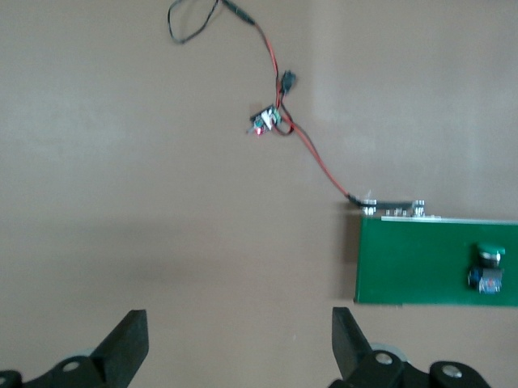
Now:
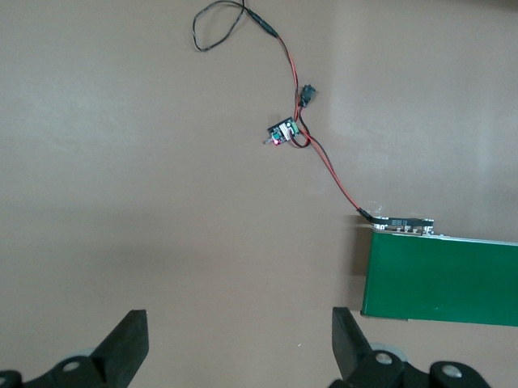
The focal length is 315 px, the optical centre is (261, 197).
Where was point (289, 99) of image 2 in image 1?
[270, 86]
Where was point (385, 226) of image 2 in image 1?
[374, 211]
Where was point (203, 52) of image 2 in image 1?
[180, 44]
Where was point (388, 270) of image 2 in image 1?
[378, 255]
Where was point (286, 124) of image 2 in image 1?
[268, 111]
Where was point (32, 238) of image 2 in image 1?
[19, 240]
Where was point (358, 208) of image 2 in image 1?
[346, 194]
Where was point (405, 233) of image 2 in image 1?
[395, 216]
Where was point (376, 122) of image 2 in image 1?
[360, 105]
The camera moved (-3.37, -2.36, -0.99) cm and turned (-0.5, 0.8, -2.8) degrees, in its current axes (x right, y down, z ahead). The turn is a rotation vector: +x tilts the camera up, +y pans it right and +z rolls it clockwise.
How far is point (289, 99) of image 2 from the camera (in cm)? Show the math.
Match in image 1: (270, 86)
Lens distortion: small
Without the rotation = (270, 86) rotated by (0.5, -0.8, 2.8) degrees = (271, 83)
Shift in x = 271 - 289 = -18 px
Pixels from centre = 271 - 261 = 10 px
Depth = (focal length * move right - pixels from centre * move ahead) / shift = (315 * (-3.37) - 10 * (-0.99)) / (-18) = (-1061.55 - (-9.9)) / (-18) = -1051.65 / (-18) = 58.4 cm
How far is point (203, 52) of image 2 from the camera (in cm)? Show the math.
Match in image 1: (180, 44)
Lens distortion: small
Without the rotation = (180, 44) rotated by (0.5, -0.8, 2.8) degrees = (183, 36)
Shift in x = 183 - 203 = -20 px
Pixels from centre = 183 - 261 = -78 px
Depth = (focal length * move right - pixels from centre * move ahead) / shift = (315 * (-3.37) - (-78) * (-0.99)) / (-20) = (-1061.55 - 77.22) / (-20) = -1138.77 / (-20) = 56.9 cm
